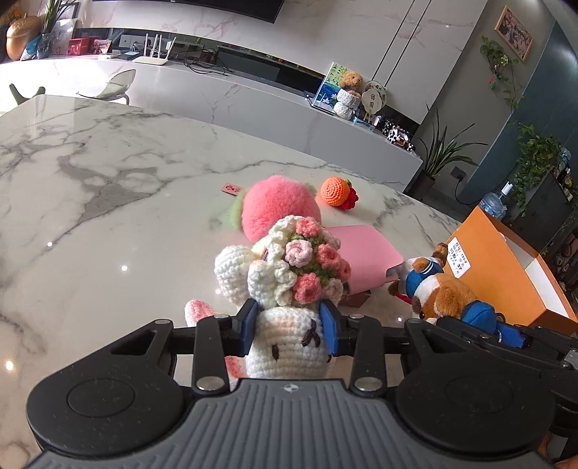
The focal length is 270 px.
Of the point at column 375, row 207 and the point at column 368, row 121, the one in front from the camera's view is the point at column 375, row 207.
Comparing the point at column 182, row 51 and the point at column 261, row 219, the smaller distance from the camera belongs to the point at column 261, row 219.
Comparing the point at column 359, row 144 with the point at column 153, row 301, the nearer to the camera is the point at column 153, row 301.
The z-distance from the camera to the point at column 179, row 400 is 5.2 centimeters.
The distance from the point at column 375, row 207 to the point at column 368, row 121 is 131.8 centimeters.
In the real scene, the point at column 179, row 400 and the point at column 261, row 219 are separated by 20.6 centimeters, point to point.
